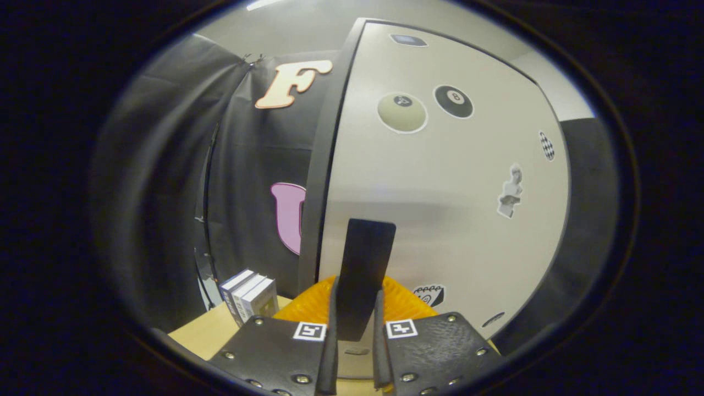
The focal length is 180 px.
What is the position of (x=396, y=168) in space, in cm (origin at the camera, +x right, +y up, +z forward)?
(3.1, 3.2, 13.4)

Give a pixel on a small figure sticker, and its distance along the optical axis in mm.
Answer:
(510, 191), 127 mm

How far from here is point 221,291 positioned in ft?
1.12

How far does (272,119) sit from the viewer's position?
0.59 metres

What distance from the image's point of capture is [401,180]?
0.443 feet

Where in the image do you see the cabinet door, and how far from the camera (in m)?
(440, 181), 0.133 m

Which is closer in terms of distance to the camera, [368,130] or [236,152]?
[368,130]

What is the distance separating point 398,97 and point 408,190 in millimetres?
95

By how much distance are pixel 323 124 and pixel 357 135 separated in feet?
0.10

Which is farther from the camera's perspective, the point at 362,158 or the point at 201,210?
the point at 201,210

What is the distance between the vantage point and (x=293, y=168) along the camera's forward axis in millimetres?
600

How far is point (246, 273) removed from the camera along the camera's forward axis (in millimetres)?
459

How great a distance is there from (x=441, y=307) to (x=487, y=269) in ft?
0.22

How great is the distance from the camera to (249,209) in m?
0.61

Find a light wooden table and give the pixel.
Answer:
(206,332)

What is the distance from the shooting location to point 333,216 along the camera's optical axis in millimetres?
138

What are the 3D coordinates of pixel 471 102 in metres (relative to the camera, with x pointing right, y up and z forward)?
(0.115, 0.118, 0.124)

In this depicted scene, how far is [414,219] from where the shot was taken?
13.7 centimetres

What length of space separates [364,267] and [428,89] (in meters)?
0.18
